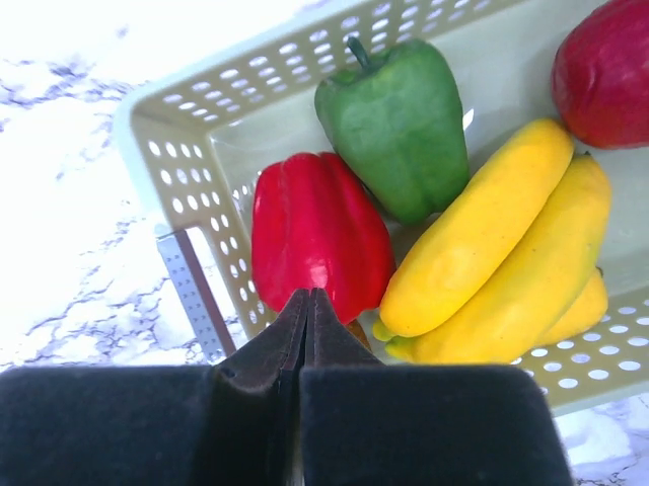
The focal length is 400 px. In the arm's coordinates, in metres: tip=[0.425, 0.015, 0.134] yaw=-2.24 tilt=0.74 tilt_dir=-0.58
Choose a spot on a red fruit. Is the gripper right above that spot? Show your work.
Red fruit: at (600, 71)
Spot straight below the gripper: (320, 277)
Gap right in the image ≈ 0.125 m
Gap up in the image ≈ 0.091 m
Image right, in the arm's axes = (cos(yaw), sin(yaw)) = (cos(-2.24), sin(-2.24)) = (-0.620, -0.784)
Image up, in the arm's axes = (-sin(yaw), cos(yaw)) = (0.784, -0.620)
Move = gap right × image right + gap up × image up = 0.125 × (-0.620, -0.784) + 0.091 × (0.784, -0.620) = (-0.006, -0.154) m
Target = tip + move = (0.425, 0.015) + (-0.006, -0.154) = (0.419, -0.139) m
Length of the move = √((-0.006)² + (-0.154)²) = 0.154 m
Lined up (within 0.02 m)? 0.154 ≥ 0.02, so no
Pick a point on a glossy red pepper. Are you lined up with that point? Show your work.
Glossy red pepper: at (320, 235)
Spot straight below the gripper: (320, 277)
Gap right in the image ≈ 0.000 m
Gap up in the image ≈ 0.019 m
Image right, in the arm's axes = (cos(yaw), sin(yaw)) = (cos(-2.24), sin(-2.24)) = (-0.620, -0.784)
Image up, in the arm's axes = (-sin(yaw), cos(yaw)) = (0.784, -0.620)
Move = gap right × image right + gap up × image up = 0.000 × (-0.620, -0.784) + 0.019 × (0.784, -0.620) = (0.015, -0.012) m
Target = tip + move = (0.425, 0.015) + (0.015, -0.012) = (0.440, 0.003) m
Length of the move = √(0.015² + (-0.012)²) = 0.019 m
Lined up (within 0.02 m)? 0.019 < 0.02, so yes
